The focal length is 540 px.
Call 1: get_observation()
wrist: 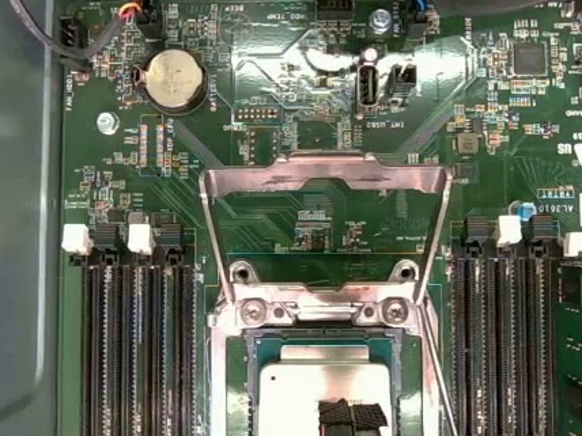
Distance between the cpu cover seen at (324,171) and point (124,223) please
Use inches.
Around 2.8 inches, point to point.
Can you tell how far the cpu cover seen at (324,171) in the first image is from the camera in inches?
7.0 inches or so.
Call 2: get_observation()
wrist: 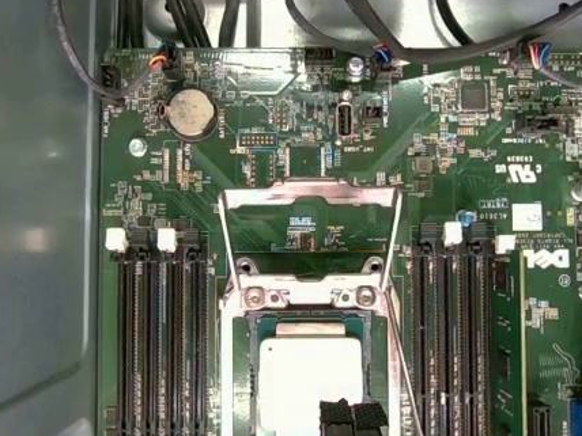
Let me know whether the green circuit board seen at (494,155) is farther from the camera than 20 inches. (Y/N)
N
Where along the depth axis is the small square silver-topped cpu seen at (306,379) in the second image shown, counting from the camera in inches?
I'd estimate 8.7 inches.
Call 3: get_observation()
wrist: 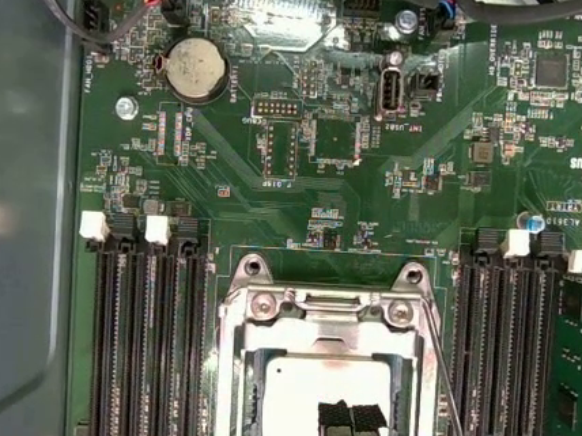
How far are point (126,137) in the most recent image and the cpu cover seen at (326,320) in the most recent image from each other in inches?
3.7 inches or so.
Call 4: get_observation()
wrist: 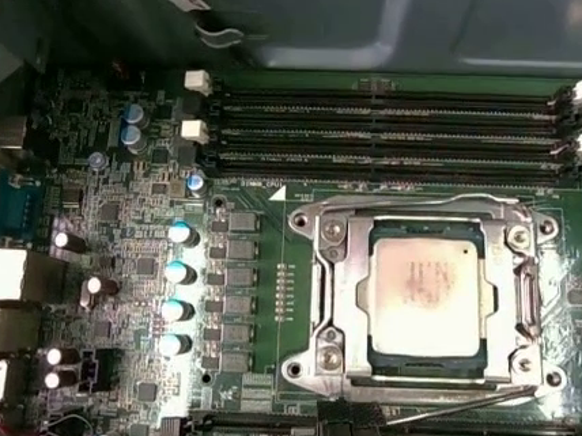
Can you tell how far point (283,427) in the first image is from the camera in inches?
6.8 inches or so.
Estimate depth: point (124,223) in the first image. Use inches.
7.3 inches from the camera.
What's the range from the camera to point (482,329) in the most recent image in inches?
That's 7.4 inches.
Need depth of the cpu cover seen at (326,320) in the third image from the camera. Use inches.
About 7.1 inches from the camera.
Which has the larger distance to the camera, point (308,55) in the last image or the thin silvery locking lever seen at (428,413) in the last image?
Looks like point (308,55) in the last image.
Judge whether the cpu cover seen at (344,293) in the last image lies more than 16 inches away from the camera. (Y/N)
N
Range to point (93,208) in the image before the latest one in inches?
7.4 inches from the camera.
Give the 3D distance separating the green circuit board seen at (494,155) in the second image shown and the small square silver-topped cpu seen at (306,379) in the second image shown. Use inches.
That's roughly 4.9 inches.
